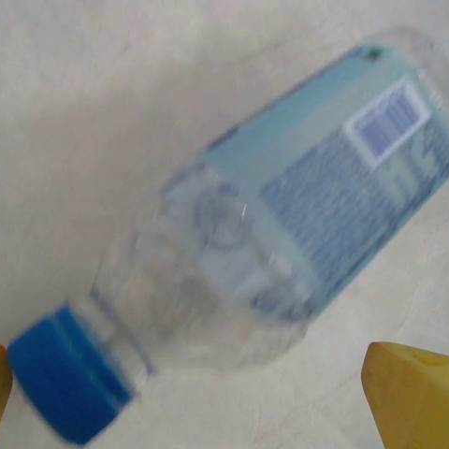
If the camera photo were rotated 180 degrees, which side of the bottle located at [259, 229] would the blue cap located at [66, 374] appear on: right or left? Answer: right
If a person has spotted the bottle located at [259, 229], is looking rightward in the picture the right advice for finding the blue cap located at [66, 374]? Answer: no
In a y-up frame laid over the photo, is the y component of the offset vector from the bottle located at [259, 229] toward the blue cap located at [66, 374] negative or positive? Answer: negative
